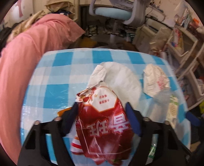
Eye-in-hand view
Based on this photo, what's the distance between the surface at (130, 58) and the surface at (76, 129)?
227 mm

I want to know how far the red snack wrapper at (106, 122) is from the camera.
96 mm

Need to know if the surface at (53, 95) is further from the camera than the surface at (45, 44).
no

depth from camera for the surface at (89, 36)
1090 mm

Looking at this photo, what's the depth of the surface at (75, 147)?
81 mm

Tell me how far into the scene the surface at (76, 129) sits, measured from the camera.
89 mm

